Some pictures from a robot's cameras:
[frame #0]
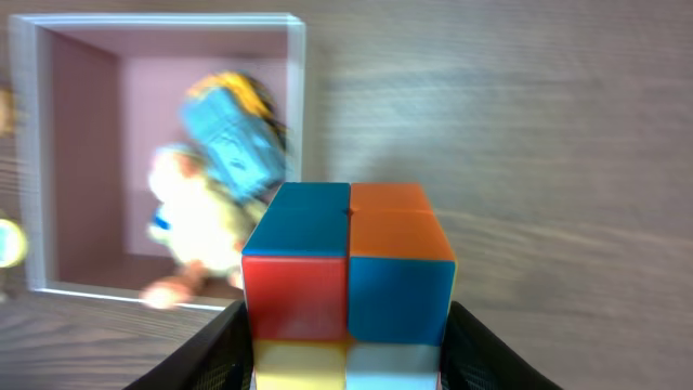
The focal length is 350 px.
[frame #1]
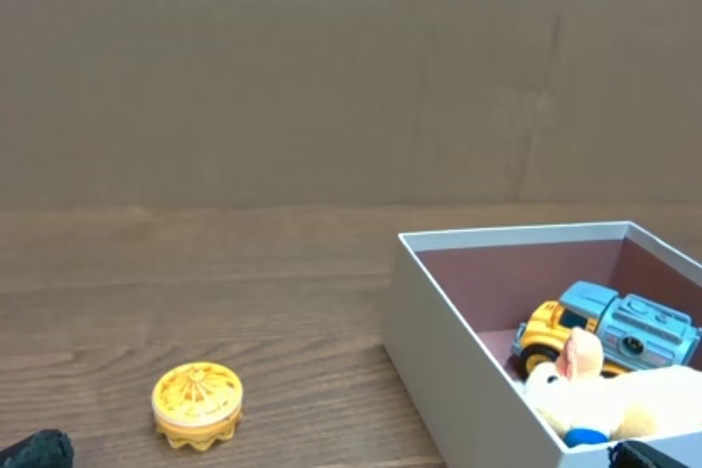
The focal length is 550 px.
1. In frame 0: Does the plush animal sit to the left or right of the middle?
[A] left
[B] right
[A]
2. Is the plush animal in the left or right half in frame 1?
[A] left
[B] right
[B]
